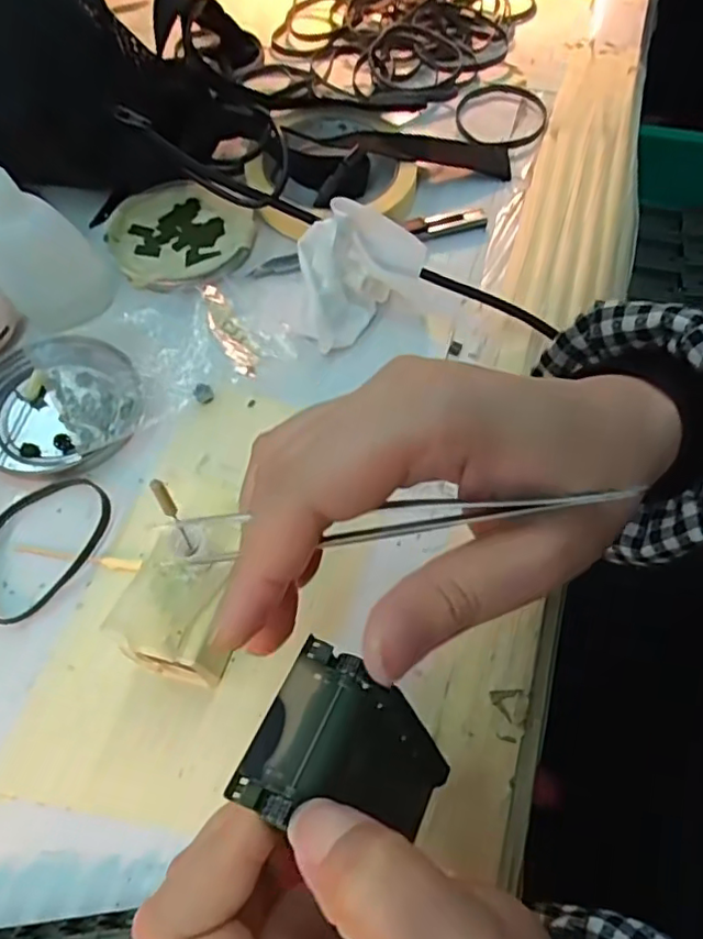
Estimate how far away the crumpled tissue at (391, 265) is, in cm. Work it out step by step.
Edge pixels: (302, 301), (465, 301)
True size ≈ 8.3 cm
Size in pixels = 465 − 302 = 163 px
Focal length ≈ 640 px
Distance from the camera = focal length × true size ÷ size in pixels = 640 × 8.3 ÷ 163 = 32.6 cm
